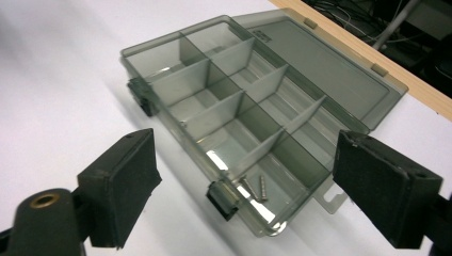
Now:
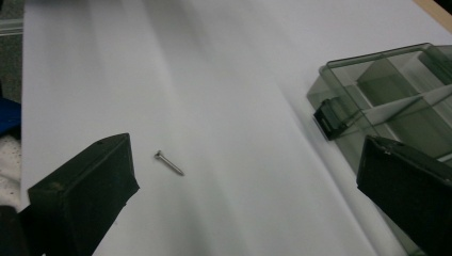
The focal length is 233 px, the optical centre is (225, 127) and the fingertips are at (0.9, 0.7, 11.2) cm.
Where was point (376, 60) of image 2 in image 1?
[180, 39]
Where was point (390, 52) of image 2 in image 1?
[189, 29]
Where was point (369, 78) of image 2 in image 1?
[187, 57]
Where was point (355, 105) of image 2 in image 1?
[145, 82]
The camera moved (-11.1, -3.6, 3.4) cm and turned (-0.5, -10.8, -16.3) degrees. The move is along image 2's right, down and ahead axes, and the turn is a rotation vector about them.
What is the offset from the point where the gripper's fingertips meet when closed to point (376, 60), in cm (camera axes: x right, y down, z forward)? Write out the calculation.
Same point in image 1: (180, 39)
Lens distortion: small
Without the rotation = (180, 39) rotated by (0.5, 10.8, 16.3) degrees = (250, 35)
Shift in x = 250 - 376 = -126 px
Pixels from centre = 250 - 225 = 25 px
Depth = (focal length * move right - pixels from centre * move ahead) / shift = (233 * (-11.1) - 25 * 3.4) / (-126) = (-2586.3 - 85) / (-126) = -2671.3 / (-126) = 21.2 cm
Right of the camera ≈ 13.9 cm
Down from the camera ≈ -6.2 cm
From the fingertips = (right, down, depth) - fingertips = (13.9, -6.2, 21.2) - (0.9, 0.7, 11.2) = (13.0, -6.9, 10.0) cm
If I closed now, would that point be between the fingertips? no
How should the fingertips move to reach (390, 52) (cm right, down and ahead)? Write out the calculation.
Same point in image 1: (189, 29)
Lens distortion: small
Without the rotation = (189, 29) rotated by (0.5, 10.8, 16.3) degrees = (262, 27)
Shift in x = 262 - 390 = -128 px
Pixels from centre = 262 - 225 = 37 px
Depth = (focal length * move right - pixels from centre * move ahead) / shift = (233 * (-11.1) - 37 * 3.4) / (-128) = (-2586.3 - 125.8) / (-128) = -2712.1 / (-128) = 21.2 cm
Right of the camera ≈ 15.2 cm
Down from the camera ≈ -6.9 cm
From the fingertips = (right, down, depth) - fingertips = (15.2, -6.9, 21.2) - (0.9, 0.7, 11.2) = (14.3, -7.6, 10.0) cm
If I closed now, would that point be between the fingertips? no
